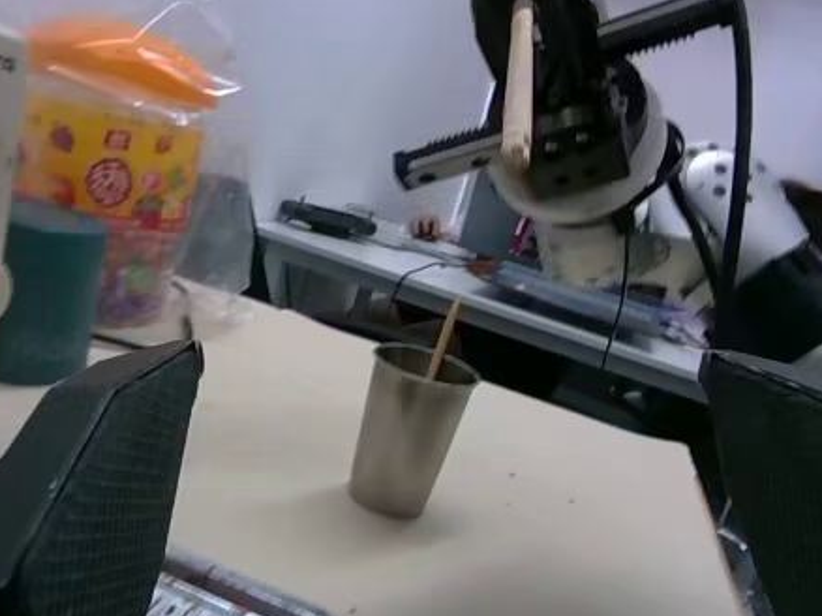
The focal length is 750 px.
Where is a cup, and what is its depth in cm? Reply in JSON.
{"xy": [411, 425], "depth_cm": 39.9}
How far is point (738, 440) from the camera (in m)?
0.09
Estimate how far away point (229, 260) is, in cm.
64.0
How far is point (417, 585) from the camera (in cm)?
35.4
